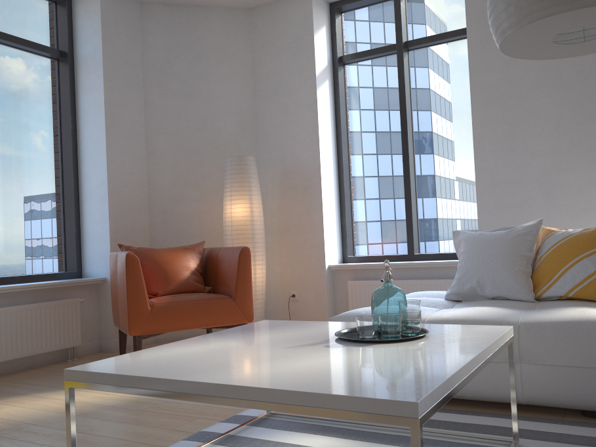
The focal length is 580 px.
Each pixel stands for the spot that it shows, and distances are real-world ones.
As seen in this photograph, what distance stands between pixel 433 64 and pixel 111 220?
3.02 meters

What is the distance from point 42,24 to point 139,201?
164 centimetres

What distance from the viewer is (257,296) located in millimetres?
4791

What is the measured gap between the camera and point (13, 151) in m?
4.51

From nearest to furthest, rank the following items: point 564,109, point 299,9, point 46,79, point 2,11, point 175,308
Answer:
point 175,308 → point 564,109 → point 2,11 → point 46,79 → point 299,9

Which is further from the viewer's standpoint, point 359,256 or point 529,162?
point 359,256

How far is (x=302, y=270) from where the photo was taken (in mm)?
5112

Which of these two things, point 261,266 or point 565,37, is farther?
point 261,266

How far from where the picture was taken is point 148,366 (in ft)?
5.58

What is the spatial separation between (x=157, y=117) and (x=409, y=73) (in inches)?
88.9

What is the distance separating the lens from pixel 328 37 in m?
5.33

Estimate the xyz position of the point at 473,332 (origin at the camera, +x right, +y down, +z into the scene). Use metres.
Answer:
(0.61, 0.38, 2.03)

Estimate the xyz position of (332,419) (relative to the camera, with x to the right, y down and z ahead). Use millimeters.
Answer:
(149, 836, 2480)

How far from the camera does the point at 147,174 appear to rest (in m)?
5.10

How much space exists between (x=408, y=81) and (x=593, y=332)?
3.25 m

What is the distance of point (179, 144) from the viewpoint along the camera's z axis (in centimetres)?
518

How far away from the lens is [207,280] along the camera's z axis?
14.7ft

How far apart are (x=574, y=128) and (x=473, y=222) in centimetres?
112

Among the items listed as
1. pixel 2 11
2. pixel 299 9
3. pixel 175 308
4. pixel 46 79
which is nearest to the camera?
pixel 175 308

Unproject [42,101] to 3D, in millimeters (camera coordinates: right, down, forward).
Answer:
(-2089, -998, 4769)

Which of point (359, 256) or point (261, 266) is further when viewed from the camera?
point (359, 256)

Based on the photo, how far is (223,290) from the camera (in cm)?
417

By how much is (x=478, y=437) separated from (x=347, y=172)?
3.46 metres
